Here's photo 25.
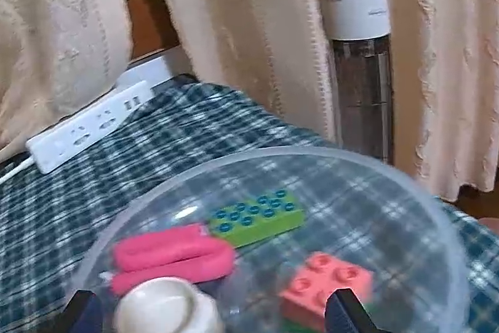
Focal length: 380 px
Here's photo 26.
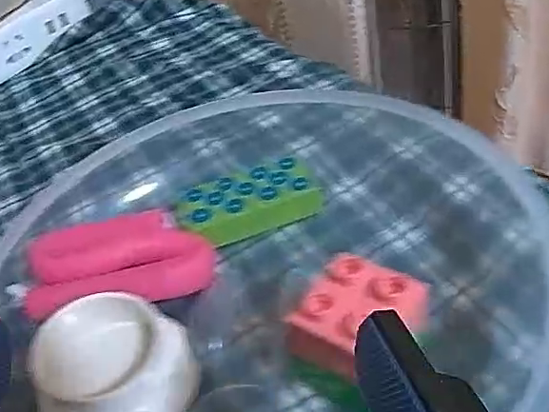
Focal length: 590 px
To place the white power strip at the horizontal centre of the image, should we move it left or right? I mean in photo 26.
right
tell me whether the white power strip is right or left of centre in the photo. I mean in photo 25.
left
